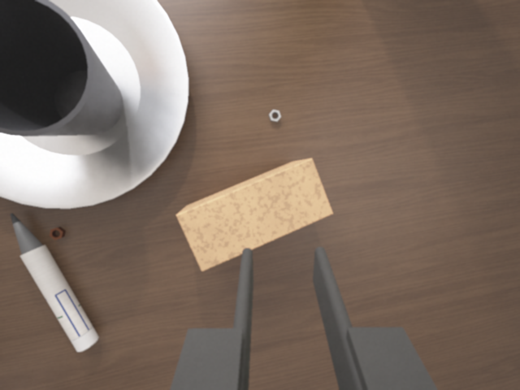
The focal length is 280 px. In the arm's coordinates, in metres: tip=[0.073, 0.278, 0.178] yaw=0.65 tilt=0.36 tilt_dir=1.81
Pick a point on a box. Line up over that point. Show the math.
Box: at (254, 212)
Spot straight below the gripper: (257, 225)
Error right in the image ≈ -0.002 m
Error up in the image ≈ 0.010 m
Image right, in the arm's axes = (cos(yaw), sin(yaw)) = (cos(0.65), sin(0.65)) = (0.796, 0.605)
Image up, in the arm's axes = (-sin(yaw), cos(yaw)) = (-0.605, 0.796)
Move = error right × image right + error up × image up = -0.002 × (0.796, 0.605) + 0.010 × (-0.605, 0.796) = (-0.008, 0.007) m
Target = tip + move = (0.073, 0.278) + (-0.008, 0.007) = (0.065, 0.285) m
Distance to move = √((-0.008)² + 0.007²) = 0.011 m
Lined up before moving (within 0.02 m)? 0.011 < 0.02, so yes
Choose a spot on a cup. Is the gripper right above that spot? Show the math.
Cup: at (51, 75)
Spot straight below the gripper: (257, 225)
Error right in the image ≈ -0.154 m
Error up in the image ≈ 0.117 m
Image right, in the arm's axes = (cos(yaw), sin(yaw)) = (cos(0.65), sin(0.65)) = (0.796, 0.605)
Image up, in the arm's axes = (-sin(yaw), cos(yaw)) = (-0.605, 0.796)
Move = error right × image right + error up × image up = -0.154 × (0.796, 0.605) + 0.117 × (-0.605, 0.796) = (-0.193, 0.000) m
Target = tip + move = (0.073, 0.278) + (-0.193, 0.000) = (-0.120, 0.278) m
Distance to move = √((-0.193)² + 0.000²) = 0.193 m
Lined up (within 0.02 m)? 0.193 ≥ 0.02, so no
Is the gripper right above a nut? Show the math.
Nut: at (277, 113)
Spot straight below the gripper: (257, 225)
Error right in the image ≈ 0.027 m
Error up in the image ≈ 0.093 m
Image right, in the arm's axes = (cos(yaw), sin(yaw)) = (cos(0.65), sin(0.65)) = (0.796, 0.605)
Image up, in the arm's axes = (-sin(yaw), cos(yaw)) = (-0.605, 0.796)
Move = error right × image right + error up × image up = 0.027 × (0.796, 0.605) + 0.093 × (-0.605, 0.796) = (-0.035, 0.090) m
Target = tip + move = (0.073, 0.278) + (-0.035, 0.090) = (0.038, 0.368) m
Distance to move = √((-0.035)² + 0.090²) = 0.097 m
Lined up (within 0.02 m)? 0.097 ≥ 0.02, so no
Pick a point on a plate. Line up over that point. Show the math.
Plate: at (139, 129)
Spot straight below the gripper: (257, 225)
Error right in the image ≈ -0.094 m
Error up in the image ≈ 0.078 m
Image right, in the arm's axes = (cos(yaw), sin(yaw)) = (cos(0.65), sin(0.65)) = (0.796, 0.605)
Image up, in the arm's axes = (-sin(yaw), cos(yaw)) = (-0.605, 0.796)
Move = error right × image right + error up × image up = -0.094 × (0.796, 0.605) + 0.078 × (-0.605, 0.796) = (-0.122, 0.005) m
Target = tip + move = (0.073, 0.278) + (-0.122, 0.005) = (-0.049, 0.283) m
Distance to move = √((-0.122)² + 0.005²) = 0.122 m
Lined up before moving (within 0.02 m)? 0.122 ≥ 0.02, so no
